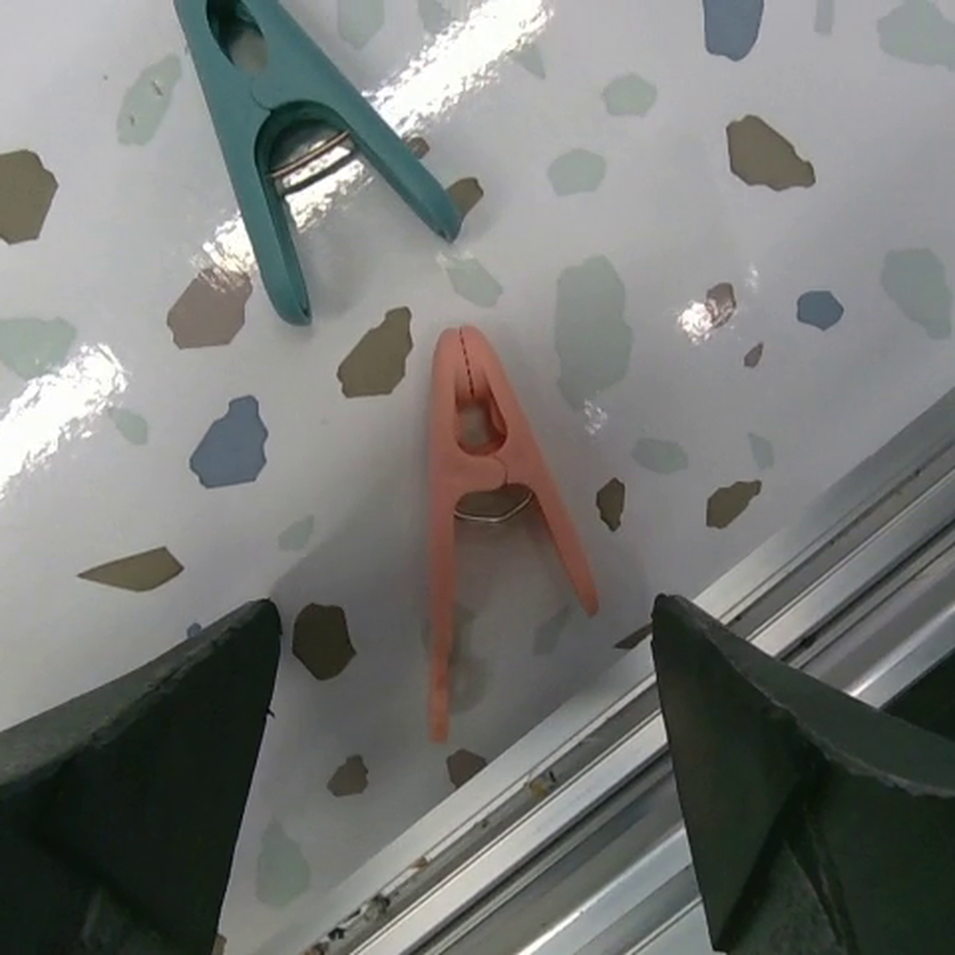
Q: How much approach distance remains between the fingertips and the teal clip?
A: 0.043 meters
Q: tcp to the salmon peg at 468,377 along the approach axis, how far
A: 0.025 meters
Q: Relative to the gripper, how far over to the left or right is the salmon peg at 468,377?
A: 0.001 meters right
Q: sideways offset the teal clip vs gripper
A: 0.029 meters left
